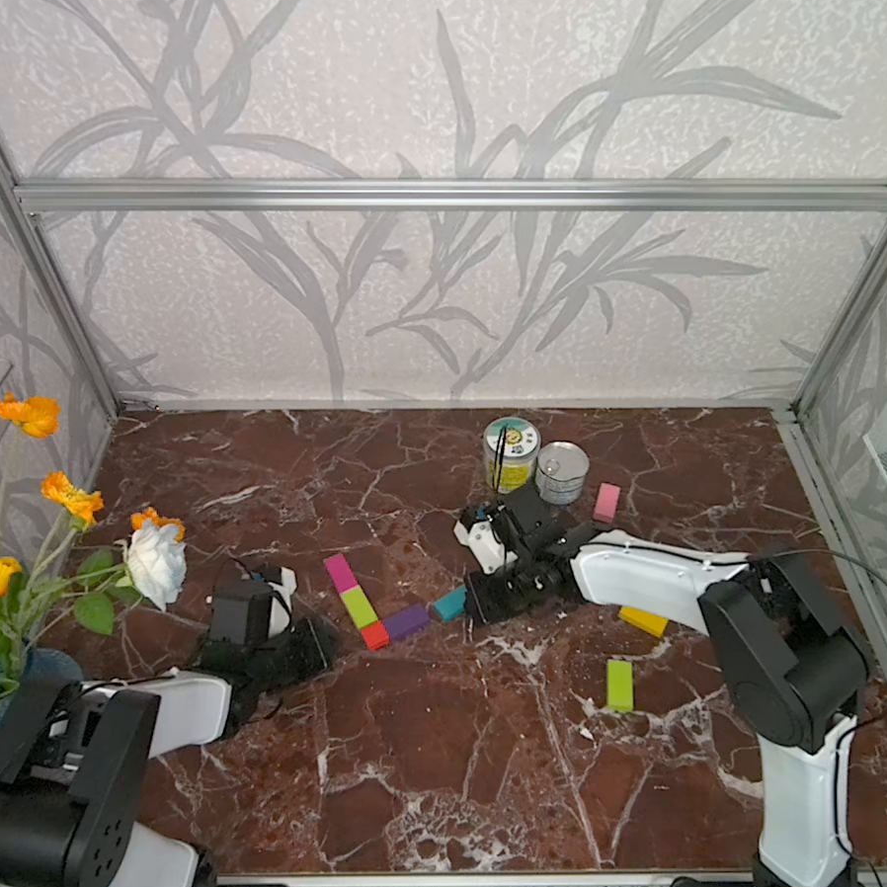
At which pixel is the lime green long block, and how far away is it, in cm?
(364, 613), 97.3 cm
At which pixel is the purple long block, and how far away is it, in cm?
(416, 618), 97.5 cm
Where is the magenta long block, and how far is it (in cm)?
(342, 574), 100.6 cm
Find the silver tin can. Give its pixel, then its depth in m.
(561, 469), 1.075 m
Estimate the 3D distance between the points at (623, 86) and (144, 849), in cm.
94.0
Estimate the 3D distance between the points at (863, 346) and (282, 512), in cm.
92.8
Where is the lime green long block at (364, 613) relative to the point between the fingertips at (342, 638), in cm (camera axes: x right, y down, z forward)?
2.7, -2.6, 3.0
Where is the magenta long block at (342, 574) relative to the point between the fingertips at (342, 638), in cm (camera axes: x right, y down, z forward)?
-0.7, -7.4, 6.3
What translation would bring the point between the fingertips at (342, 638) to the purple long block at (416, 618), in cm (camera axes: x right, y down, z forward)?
9.6, -1.9, 3.2
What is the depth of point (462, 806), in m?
0.829
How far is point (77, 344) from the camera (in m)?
1.123
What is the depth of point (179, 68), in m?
0.863
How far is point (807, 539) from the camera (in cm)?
106.9
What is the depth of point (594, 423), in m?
1.215
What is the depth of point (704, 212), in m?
1.015
